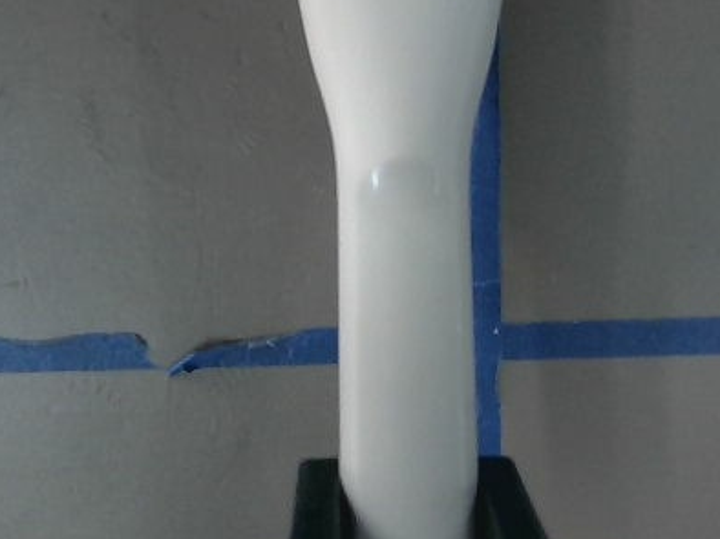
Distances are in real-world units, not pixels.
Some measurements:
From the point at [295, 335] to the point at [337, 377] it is 1.5cm.
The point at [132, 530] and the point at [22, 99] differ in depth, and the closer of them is the point at [22, 99].
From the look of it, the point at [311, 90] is 19.5cm from the camera.
